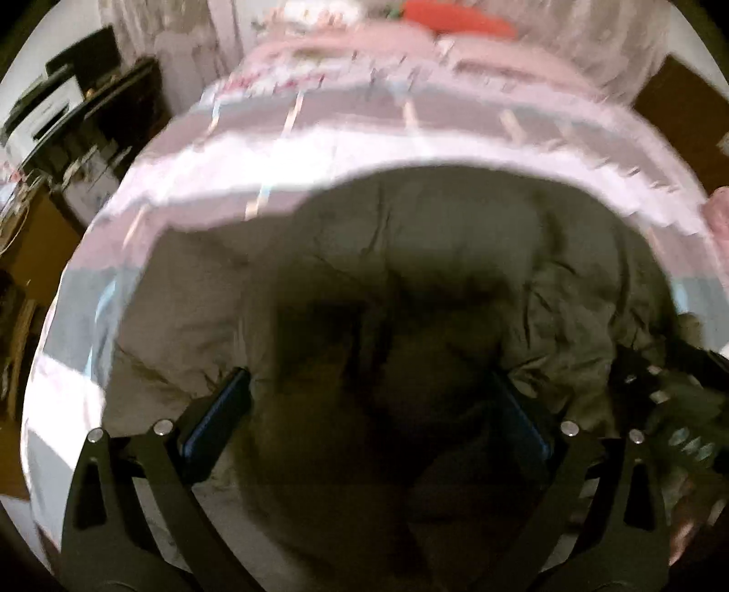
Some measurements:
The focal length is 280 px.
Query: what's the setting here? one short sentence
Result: It's a bedroom, with a bed under a striped, patterned cover.
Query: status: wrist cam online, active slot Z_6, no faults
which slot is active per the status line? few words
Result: Slot Z_6
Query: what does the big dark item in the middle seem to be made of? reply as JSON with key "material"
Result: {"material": "fabric"}
Query: If I'm looking through this camera, how far away is the bed located at column 410, row 137 in centimetres?
Result: roughly 39 centimetres
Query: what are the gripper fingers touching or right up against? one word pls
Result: Cloth
